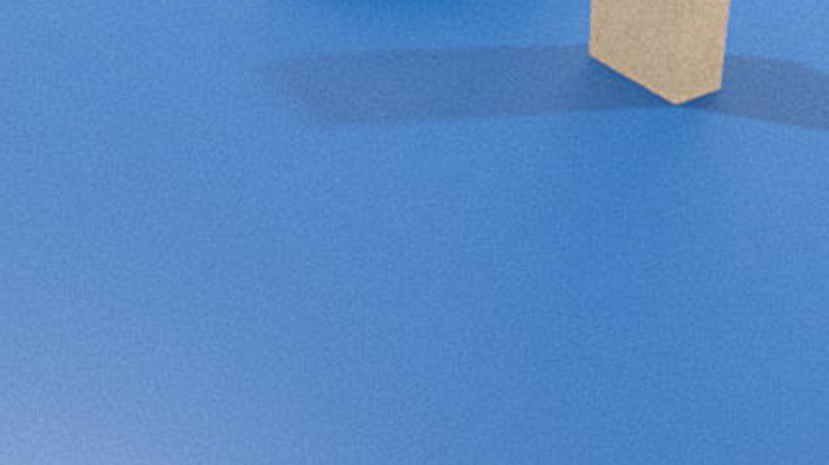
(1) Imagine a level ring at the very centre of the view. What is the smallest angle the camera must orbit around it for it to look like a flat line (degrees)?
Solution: roughly 36 deg
